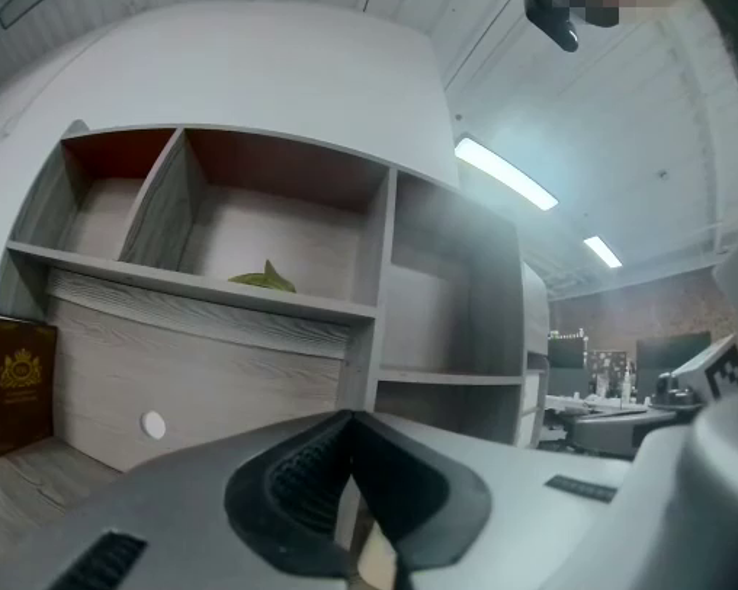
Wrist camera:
Q: Which is further into the scene, the spot at pixel (195, 327) or the spot at pixel (272, 172)?
A: the spot at pixel (195, 327) B: the spot at pixel (272, 172)
A: B
Q: Could you tell me how far apart the spot at pixel (272, 172) and the spot at pixel (407, 105) really are?
A: 0.569 m B: 0.943 m C: 0.343 m
A: A
Q: Compare the depth of the spot at pixel (298, 279) and the spot at pixel (465, 320); which is closer to the camera?
A: the spot at pixel (298, 279) B: the spot at pixel (465, 320)
A: A
Q: The spot at pixel (407, 105) and the spot at pixel (272, 374): which one is nearer to the camera?
A: the spot at pixel (407, 105) B: the spot at pixel (272, 374)
A: B
